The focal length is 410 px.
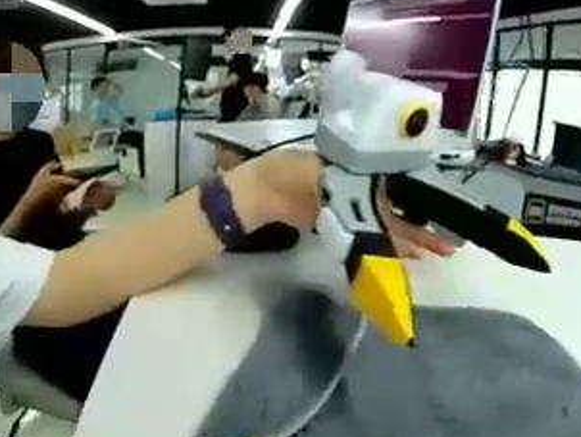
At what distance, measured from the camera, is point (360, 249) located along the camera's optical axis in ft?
0.722

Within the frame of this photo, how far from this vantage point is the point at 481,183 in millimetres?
2248

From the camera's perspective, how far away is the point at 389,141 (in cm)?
26.2

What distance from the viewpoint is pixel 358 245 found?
0.223 m

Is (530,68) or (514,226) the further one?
(530,68)

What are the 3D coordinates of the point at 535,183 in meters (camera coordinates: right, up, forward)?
(1.305, 0.242, 1.909)

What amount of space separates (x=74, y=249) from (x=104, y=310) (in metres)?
0.066

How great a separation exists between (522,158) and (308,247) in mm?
2167

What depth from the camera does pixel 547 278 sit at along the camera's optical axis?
1.490 feet

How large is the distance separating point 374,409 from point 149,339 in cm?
16.8

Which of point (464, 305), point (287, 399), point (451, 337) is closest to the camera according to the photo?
point (287, 399)

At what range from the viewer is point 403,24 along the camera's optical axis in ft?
1.842

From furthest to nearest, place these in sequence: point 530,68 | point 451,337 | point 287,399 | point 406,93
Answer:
1. point 530,68
2. point 451,337
3. point 406,93
4. point 287,399

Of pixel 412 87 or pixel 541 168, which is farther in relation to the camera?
pixel 541 168

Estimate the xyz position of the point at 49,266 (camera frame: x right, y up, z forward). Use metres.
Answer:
(-0.223, -0.035, 0.328)

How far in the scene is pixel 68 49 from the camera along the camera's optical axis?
5355 mm

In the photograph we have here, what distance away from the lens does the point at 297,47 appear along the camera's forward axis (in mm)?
5903

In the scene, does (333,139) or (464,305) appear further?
(464,305)

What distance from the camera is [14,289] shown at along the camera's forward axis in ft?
0.984

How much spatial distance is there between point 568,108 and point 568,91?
19.5cm

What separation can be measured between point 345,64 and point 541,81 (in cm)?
467.3

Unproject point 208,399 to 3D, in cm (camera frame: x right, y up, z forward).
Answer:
(-4.9, -10.6, 22.1)

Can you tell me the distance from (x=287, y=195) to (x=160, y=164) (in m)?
3.716
